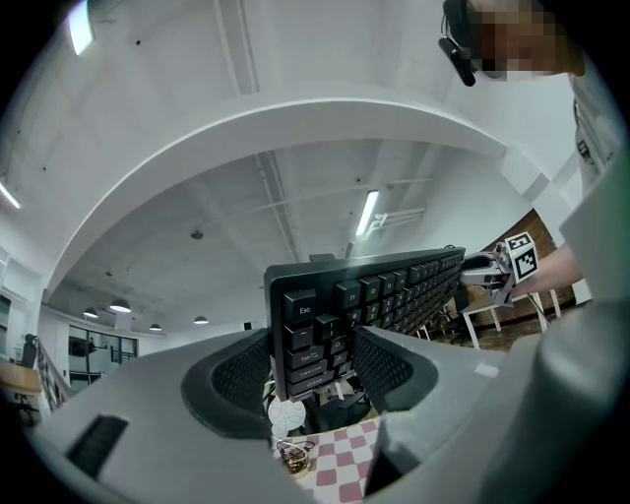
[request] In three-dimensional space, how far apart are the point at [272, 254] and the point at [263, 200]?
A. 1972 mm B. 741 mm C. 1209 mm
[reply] A.
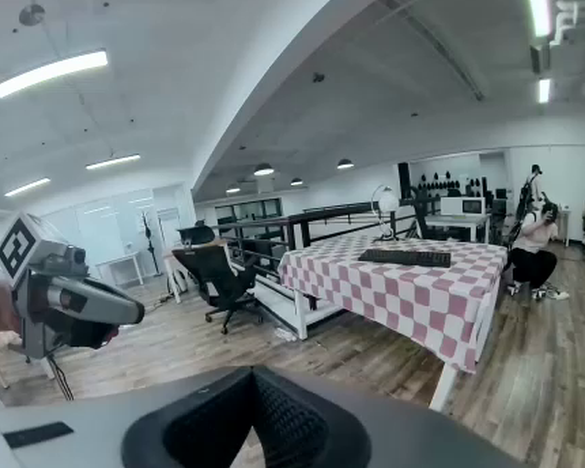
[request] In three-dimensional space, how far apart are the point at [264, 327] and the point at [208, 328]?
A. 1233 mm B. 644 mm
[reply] B.
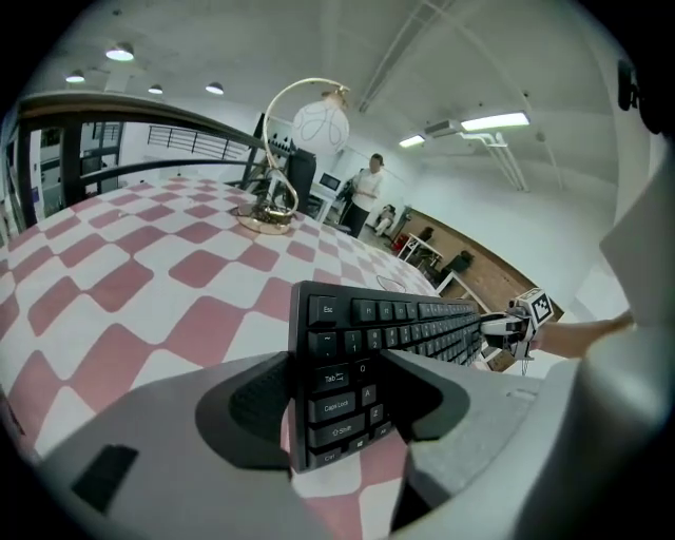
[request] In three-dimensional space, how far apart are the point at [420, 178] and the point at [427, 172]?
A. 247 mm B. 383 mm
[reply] B.
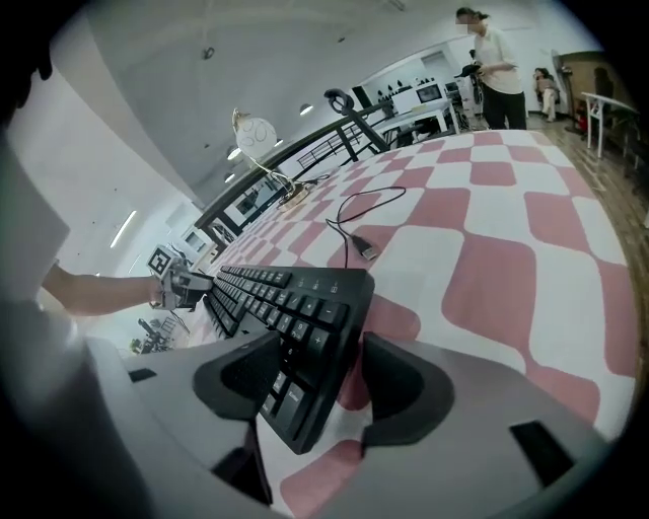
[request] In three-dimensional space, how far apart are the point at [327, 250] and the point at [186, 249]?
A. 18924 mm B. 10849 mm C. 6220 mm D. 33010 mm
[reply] C.
